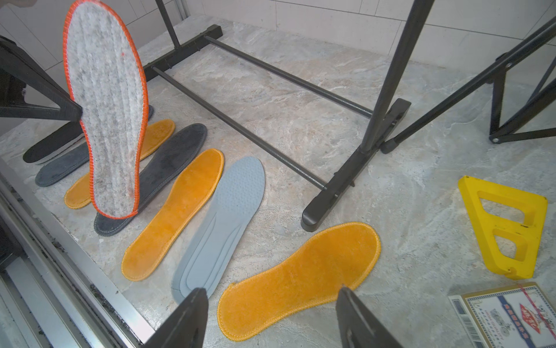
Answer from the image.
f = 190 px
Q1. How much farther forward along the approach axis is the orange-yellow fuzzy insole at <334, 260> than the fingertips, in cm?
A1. 13.4

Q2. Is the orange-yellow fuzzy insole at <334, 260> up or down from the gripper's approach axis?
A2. down

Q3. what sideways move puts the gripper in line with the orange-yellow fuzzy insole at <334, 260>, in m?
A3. 0.088 to the right

